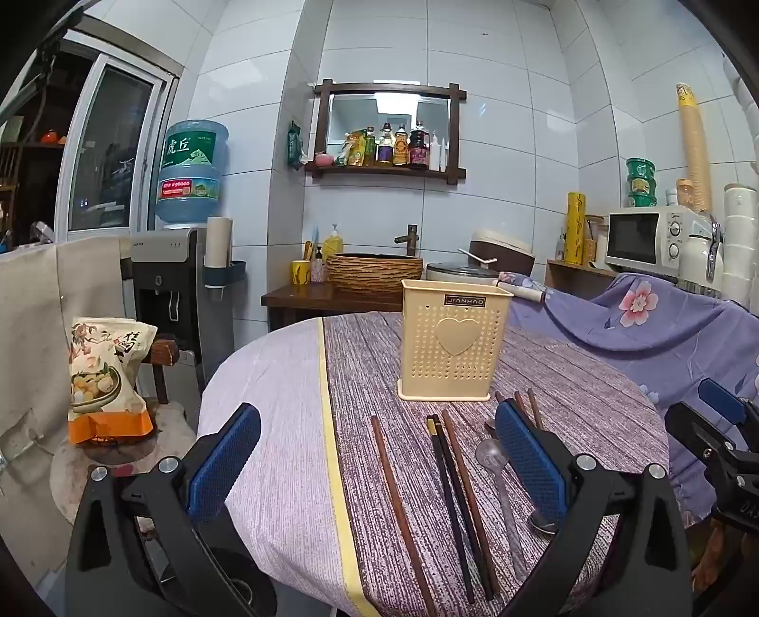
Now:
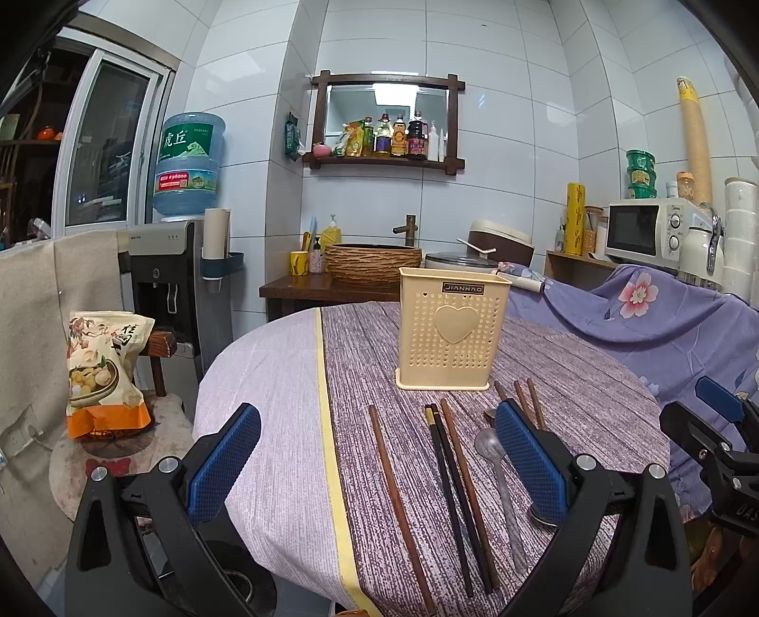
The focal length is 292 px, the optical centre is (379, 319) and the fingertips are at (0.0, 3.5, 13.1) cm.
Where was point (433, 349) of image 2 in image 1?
[435, 361]
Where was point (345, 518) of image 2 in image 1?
[348, 527]
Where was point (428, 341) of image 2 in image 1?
[430, 353]
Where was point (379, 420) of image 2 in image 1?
[382, 431]
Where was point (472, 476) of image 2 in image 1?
[473, 485]
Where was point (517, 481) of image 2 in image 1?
[517, 490]
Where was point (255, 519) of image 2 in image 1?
[260, 528]
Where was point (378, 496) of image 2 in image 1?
[381, 506]
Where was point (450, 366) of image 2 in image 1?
[452, 377]
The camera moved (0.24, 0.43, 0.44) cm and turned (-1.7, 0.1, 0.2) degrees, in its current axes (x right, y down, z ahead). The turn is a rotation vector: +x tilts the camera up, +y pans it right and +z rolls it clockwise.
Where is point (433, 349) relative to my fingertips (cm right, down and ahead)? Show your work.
In image 1: (435, 361)
Lens distortion: small
Without the rotation = (435, 361) rotated by (1.7, -0.1, -0.2) degrees = (434, 352)
Shift in y = 352 − 349 = 3 px, too small to triangulate
Depth ≈ 37.1 cm
Right of the camera ≈ 7.0 cm
Down from the camera ≈ 3.9 cm
From the fingertips = (right, down, depth) − fingertips = (7.0, 3.9, 37.1) − (0.0, 3.5, 13.1) = (7.0, 0.4, 24.0) cm
Would the fingertips close on that exact spot? no
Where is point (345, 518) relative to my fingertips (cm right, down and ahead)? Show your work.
In image 1: (348, 527)
Lens distortion: too large to triangulate
Depth ≈ 18.6 cm
Right of the camera ≈ -2.6 cm
Down from the camera ≈ 15.3 cm
From the fingertips = (right, down, depth) − fingertips = (-2.6, 15.3, 18.6) − (0.0, 3.5, 13.1) = (-2.6, 11.8, 5.5) cm
Would the fingertips close on that exact spot? no
